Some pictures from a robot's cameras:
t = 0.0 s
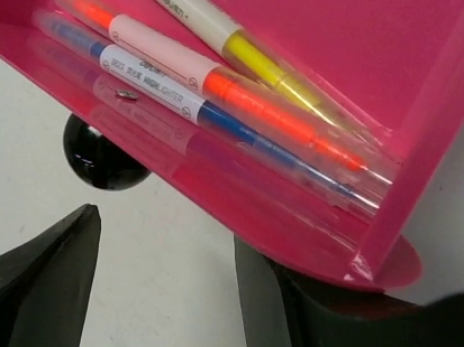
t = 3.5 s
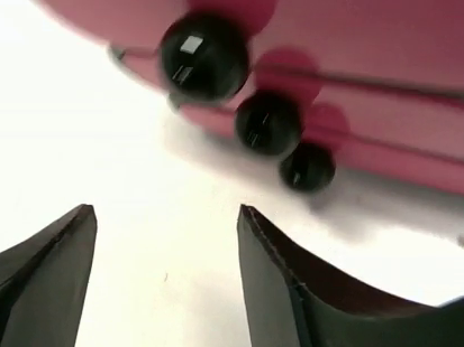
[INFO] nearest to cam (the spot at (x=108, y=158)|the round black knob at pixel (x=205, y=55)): The round black knob at pixel (x=205, y=55).
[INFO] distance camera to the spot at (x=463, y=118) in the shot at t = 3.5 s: 147 millimeters.
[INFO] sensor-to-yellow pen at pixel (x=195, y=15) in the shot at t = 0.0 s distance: 125 millimeters.
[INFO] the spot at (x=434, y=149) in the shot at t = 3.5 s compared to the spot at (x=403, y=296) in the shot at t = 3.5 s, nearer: The spot at (x=434, y=149) in the shot at t = 3.5 s.
